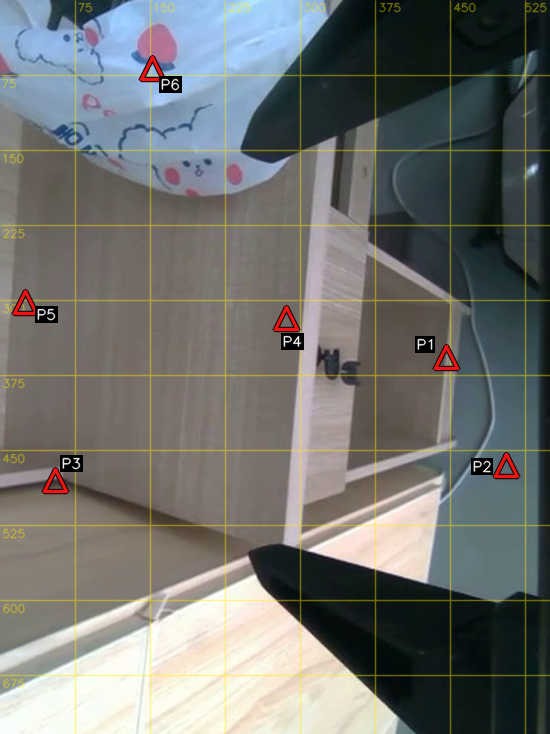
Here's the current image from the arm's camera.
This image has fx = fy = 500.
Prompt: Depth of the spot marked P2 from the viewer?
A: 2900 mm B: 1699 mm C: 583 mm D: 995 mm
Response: D: 995 mm

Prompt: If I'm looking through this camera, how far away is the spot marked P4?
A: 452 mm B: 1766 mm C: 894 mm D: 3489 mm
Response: A: 452 mm

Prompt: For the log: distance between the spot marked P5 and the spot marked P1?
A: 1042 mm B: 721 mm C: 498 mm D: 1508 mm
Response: B: 721 mm

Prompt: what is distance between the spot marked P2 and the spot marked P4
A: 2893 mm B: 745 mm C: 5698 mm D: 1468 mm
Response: B: 745 mm

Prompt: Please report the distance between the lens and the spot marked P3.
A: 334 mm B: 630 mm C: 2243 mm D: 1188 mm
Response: B: 630 mm

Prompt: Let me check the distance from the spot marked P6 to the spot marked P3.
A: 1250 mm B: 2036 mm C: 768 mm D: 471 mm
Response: D: 471 mm

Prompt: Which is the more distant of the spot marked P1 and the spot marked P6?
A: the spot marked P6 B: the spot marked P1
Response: B: the spot marked P1

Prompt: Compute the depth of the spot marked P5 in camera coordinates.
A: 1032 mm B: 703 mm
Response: B: 703 mm

